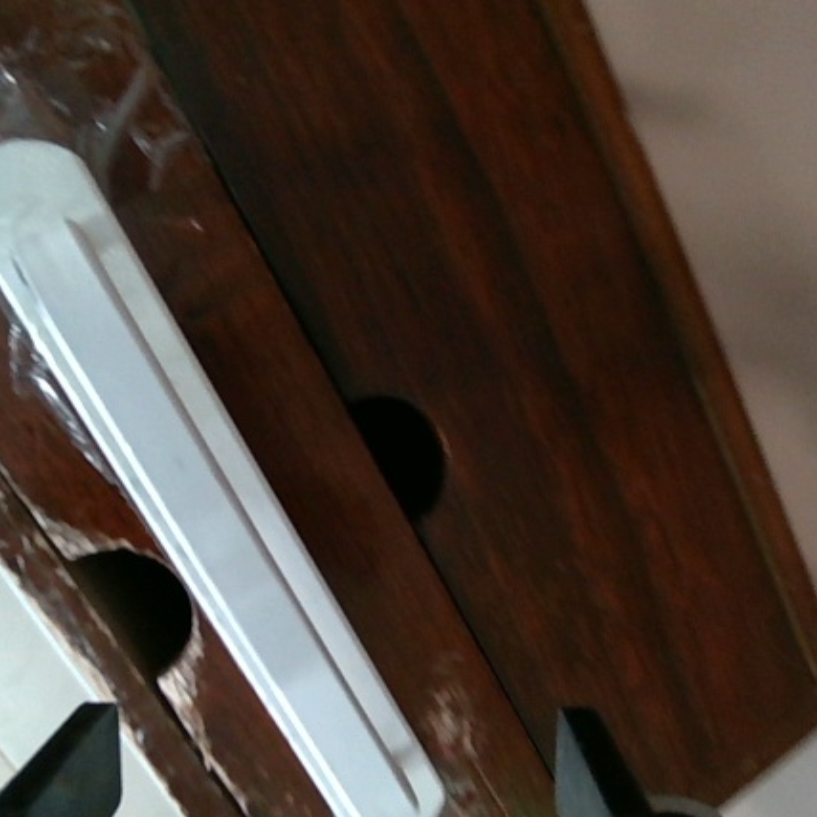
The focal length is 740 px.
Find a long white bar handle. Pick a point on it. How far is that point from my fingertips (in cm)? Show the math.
Where the fingertips would meet: at (332, 678), depth ≈ 16.3 cm
Long white bar handle: at (35, 219), depth ≈ 16.3 cm
Forward = object depth − fingertip depth = 16.3 − 16.3 = 0.0 cm
Right of the fingertips ≈ -6.6 cm
Down from the fingertips ≈ -10.1 cm
Straight-line distance = √(forward² + right² + down²) = √(0.0² + (-6.6)² + (-10.1)²) = 12.1 cm
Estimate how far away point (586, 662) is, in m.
0.25
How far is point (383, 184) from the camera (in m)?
0.20
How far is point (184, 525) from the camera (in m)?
0.18
